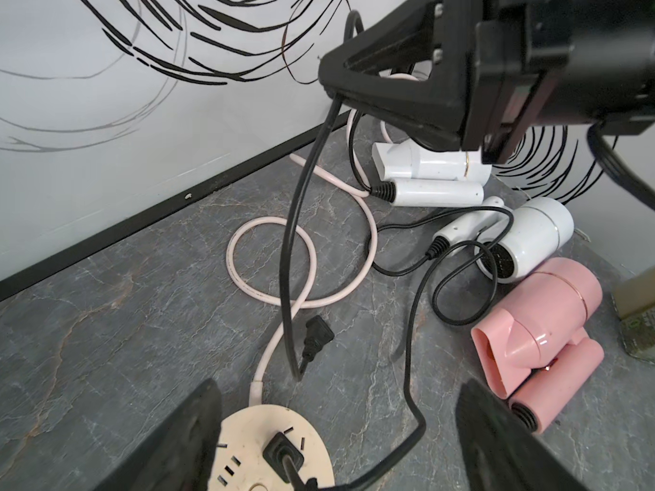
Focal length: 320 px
1. Which direction, right or left, gets the seated plug at (280, 451) over to the back white blow dryer at (426, 167)?
Right
2. Does the seated plug at (280, 451) have to move farther from or closer to the camera to get to the back white blow dryer at (426, 167)?
Farther
3. Relative to the photo, should the seated plug at (280, 451) be pushed down or up so it arrives at the back white blow dryer at (426, 167)?
Up
